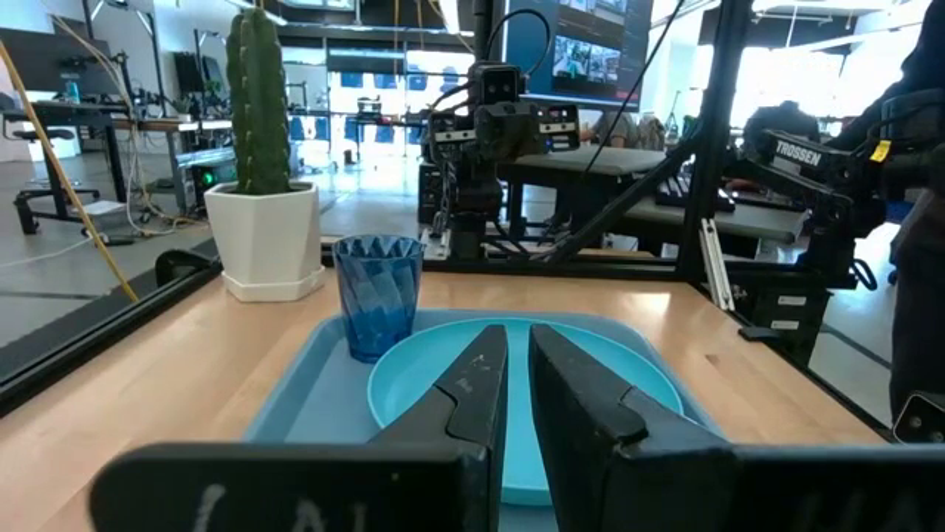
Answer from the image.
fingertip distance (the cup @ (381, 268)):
32.8 centimeters
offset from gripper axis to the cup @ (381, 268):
left 9.5 centimeters, then down 8.7 centimeters
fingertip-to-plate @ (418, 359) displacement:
left 6.3 centimeters, then down 16.9 centimeters, then forward 28.3 centimeters
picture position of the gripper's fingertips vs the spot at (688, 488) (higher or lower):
higher
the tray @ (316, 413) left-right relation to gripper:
left
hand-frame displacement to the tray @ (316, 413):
left 14.1 centimeters, then down 18.7 centimeters, then forward 22.9 centimeters
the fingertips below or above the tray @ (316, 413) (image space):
above
